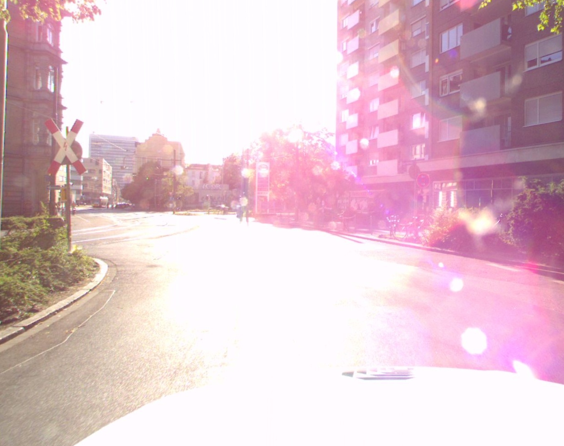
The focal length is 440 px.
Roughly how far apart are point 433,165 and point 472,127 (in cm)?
316

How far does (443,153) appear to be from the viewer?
26.0m

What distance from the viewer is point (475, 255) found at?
12650 millimetres

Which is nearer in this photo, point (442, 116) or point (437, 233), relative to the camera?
point (437, 233)

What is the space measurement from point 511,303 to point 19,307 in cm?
696

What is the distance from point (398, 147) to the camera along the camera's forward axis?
40941mm

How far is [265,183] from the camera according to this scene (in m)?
61.8

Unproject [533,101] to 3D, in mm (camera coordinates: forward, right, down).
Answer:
(19620, 12445, -5898)

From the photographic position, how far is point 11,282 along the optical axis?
23.5 feet

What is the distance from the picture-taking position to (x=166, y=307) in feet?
24.6

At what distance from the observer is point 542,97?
19080 millimetres

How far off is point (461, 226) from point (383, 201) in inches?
719

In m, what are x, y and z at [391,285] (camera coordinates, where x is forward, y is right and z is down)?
(8.07, 2.10, 1.15)

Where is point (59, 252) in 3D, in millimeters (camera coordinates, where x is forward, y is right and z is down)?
(9812, -4168, 541)

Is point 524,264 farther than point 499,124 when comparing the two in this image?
No

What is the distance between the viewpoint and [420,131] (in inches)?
1445

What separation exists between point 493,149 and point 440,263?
13112 millimetres

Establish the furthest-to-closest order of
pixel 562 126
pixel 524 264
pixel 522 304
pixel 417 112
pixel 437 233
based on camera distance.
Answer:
pixel 417 112, pixel 562 126, pixel 437 233, pixel 524 264, pixel 522 304

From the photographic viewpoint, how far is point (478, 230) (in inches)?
558

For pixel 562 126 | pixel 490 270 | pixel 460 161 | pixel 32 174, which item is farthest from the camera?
pixel 32 174

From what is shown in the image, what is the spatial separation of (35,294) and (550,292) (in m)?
8.00

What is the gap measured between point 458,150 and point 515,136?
14.2 feet

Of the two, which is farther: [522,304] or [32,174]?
[32,174]
